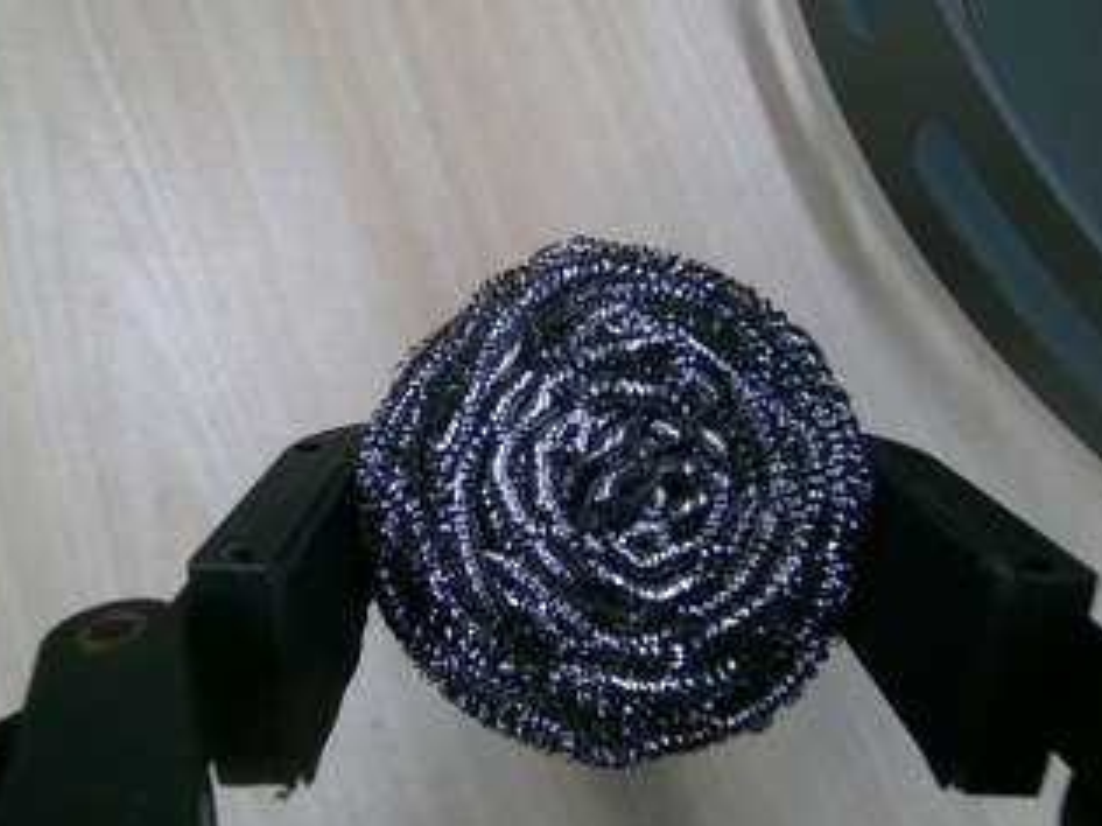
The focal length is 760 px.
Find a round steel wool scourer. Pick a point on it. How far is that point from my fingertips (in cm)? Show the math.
Where the fingertips would meet: at (583, 463), depth ~ 11.2 cm
Round steel wool scourer: at (613, 470), depth ~ 7.8 cm
Forward = object depth - fingertip depth = 7.8 - 11.2 = -3.4 cm
Right of the fingertips ~ 0.0 cm
Down from the fingertips ~ -0.1 cm
Straight-line distance = sqrt(forward**2 + right**2 + down**2) = sqrt((-3.4)**2 + 0.0**2 + (-0.1)**2) = 3.4 cm
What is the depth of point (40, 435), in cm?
16.1
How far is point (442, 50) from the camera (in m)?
0.169
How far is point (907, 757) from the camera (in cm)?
15.4
